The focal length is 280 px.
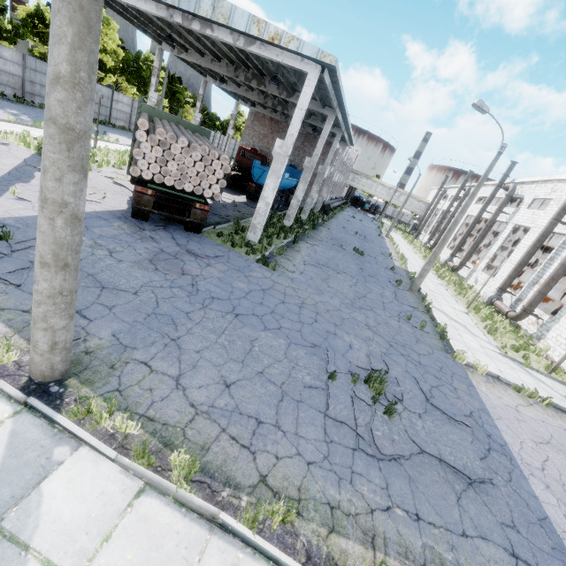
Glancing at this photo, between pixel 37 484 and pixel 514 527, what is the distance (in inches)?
299

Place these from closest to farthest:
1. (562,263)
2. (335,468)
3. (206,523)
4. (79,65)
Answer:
(79,65), (206,523), (335,468), (562,263)

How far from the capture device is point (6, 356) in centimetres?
426

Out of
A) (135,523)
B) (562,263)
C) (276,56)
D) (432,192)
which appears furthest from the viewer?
(432,192)

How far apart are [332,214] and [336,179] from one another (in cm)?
1430

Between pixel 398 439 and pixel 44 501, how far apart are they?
19.3 feet

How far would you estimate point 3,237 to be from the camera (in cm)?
685

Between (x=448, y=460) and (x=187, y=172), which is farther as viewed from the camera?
(x=187, y=172)

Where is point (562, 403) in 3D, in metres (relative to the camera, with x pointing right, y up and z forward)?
(10.97, -4.73, 11.09)

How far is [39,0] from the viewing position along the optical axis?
2627 centimetres

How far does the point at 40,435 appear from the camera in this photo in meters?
3.65

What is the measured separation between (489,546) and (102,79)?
46566 millimetres

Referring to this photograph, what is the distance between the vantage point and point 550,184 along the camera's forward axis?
80.2ft

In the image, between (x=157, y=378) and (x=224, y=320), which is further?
(x=224, y=320)

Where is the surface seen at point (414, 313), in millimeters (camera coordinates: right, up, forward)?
(6428, -1493, 13852)

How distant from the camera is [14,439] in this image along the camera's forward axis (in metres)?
3.52

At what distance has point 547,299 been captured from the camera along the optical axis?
23.3m

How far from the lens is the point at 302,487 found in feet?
14.2

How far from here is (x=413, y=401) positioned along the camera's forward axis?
7.38 m

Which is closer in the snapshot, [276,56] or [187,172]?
[187,172]

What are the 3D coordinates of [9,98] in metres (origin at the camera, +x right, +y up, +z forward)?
(-22.73, 15.31, 23.50)

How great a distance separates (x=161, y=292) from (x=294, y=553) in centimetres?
605

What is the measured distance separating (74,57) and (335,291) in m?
11.1
